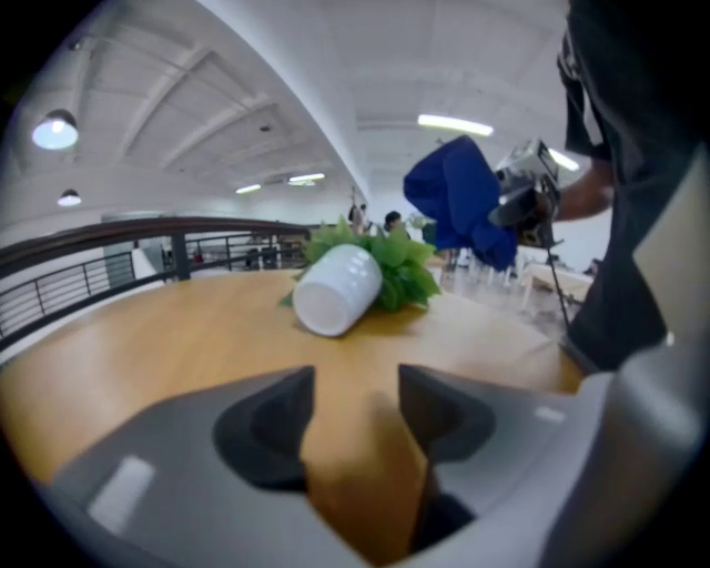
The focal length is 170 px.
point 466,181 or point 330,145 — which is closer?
point 466,181

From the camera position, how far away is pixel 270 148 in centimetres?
345.8

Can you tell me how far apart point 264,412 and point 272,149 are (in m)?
5.631

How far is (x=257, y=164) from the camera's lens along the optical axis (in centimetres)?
420.6

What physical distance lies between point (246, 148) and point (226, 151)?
62.3 cm

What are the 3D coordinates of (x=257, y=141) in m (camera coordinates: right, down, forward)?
(-2.514, -3.658, 3.083)

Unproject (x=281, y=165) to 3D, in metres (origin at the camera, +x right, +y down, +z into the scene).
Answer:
(-2.472, -3.904, 4.501)

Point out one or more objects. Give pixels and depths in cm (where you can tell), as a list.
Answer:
- cloth (455, 204): 16.2 cm
- foliage (394, 266)

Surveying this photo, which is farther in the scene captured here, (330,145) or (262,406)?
(330,145)

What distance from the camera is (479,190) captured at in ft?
0.497

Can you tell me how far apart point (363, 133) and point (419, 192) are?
15.296 feet

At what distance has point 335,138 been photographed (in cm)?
190.0

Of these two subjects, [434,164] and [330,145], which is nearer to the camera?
[434,164]

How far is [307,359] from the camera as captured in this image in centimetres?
17.5

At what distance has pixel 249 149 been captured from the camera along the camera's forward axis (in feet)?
10.940

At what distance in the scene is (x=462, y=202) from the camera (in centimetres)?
16.0

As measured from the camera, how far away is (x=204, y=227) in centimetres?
60.8

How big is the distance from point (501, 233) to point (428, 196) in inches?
3.96
